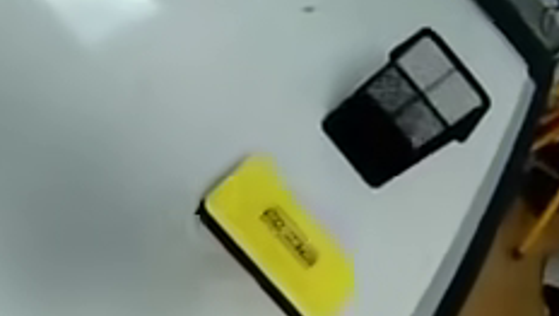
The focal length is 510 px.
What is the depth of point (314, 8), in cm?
45.1
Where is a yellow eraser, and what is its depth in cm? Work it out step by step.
Location: (251, 213)
Endpoints: (226, 179), (340, 307)
Span in the image = √((340 − 226)² + (307 − 179)²) = 171 px
Real span ≈ 10.9 cm
Distance from the camera = focal length × real span ÷ span in the image = 510 × 10.9 ÷ 171 = 32.5 cm
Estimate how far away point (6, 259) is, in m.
0.275
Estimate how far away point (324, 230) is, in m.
0.330
